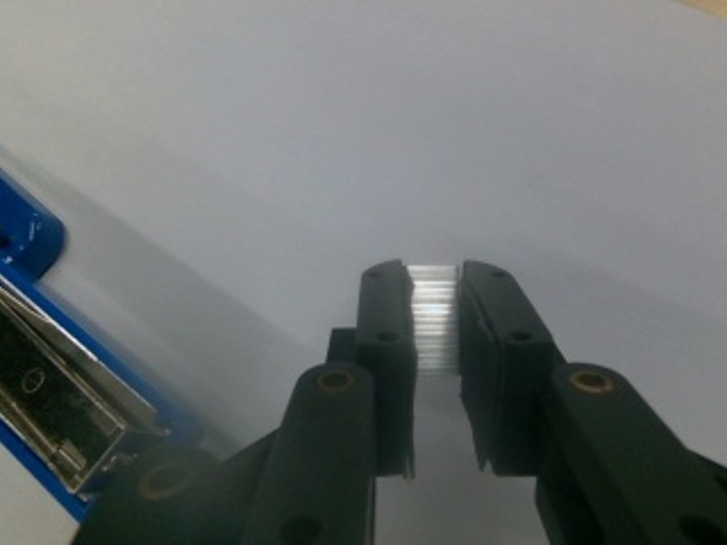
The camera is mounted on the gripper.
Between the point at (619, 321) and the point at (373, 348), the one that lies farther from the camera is the point at (619, 321).
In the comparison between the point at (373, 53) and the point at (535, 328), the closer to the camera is the point at (535, 328).
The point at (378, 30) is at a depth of 167 millimeters.
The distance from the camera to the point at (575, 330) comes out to 124 millimeters.
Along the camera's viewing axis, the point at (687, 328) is 120 millimeters out.
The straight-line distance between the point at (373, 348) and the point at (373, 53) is 124 millimeters.
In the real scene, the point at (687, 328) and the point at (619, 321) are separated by 17 millimeters, point to point.
